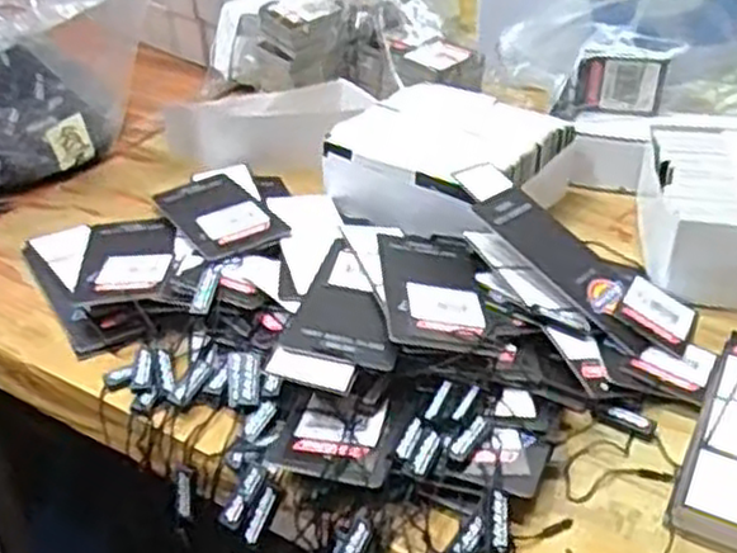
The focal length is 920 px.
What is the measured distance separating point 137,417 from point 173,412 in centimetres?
1.7

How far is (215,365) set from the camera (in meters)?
0.429

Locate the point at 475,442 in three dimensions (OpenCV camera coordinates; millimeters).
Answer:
(43, 67, 377)

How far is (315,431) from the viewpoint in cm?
38.9

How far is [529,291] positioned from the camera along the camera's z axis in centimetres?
45.0

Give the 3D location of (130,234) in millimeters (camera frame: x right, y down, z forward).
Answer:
(-139, -25, 535)

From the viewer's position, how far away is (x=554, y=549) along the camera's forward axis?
13.97 inches

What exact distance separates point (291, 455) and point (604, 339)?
0.159 m

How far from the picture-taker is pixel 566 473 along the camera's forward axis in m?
0.386

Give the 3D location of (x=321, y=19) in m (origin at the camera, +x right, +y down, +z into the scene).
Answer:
(-0.032, -0.177, 0.629)

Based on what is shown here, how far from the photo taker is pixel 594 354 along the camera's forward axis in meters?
0.424

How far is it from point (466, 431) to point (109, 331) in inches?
7.52

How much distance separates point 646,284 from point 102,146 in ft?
1.223

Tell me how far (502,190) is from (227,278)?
5.98 inches

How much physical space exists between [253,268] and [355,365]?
10.7 cm

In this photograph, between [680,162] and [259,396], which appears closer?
[259,396]

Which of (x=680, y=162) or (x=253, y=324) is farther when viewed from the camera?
(x=680, y=162)

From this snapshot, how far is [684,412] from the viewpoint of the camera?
1.350ft

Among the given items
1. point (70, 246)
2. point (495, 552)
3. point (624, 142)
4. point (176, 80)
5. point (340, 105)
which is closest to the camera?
point (495, 552)

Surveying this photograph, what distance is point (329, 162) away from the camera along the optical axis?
1.770 ft

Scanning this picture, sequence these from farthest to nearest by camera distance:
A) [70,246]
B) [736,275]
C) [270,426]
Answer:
[70,246], [736,275], [270,426]

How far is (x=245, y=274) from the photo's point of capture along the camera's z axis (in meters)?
0.468

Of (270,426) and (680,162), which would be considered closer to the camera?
(270,426)
